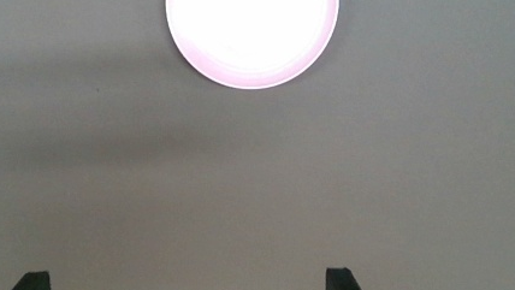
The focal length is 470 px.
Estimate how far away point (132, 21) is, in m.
0.558
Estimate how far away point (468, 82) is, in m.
0.570
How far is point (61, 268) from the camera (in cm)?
64.5
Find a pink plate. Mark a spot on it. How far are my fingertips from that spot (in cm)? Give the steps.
Where the fingertips would meet: pixel (188, 277), depth ≈ 16.4 cm
Pink plate: pixel (253, 1), depth ≈ 54.1 cm
Forward = object depth − fingertip depth = 54.1 − 16.4 = 37.7 cm
Right of the fingertips ≈ 5.0 cm
Down from the fingertips ≈ -18.3 cm
Distance = √(forward² + right² + down²) = √(37.7² + 5.0² + (-18.3)²) = 42.2 cm
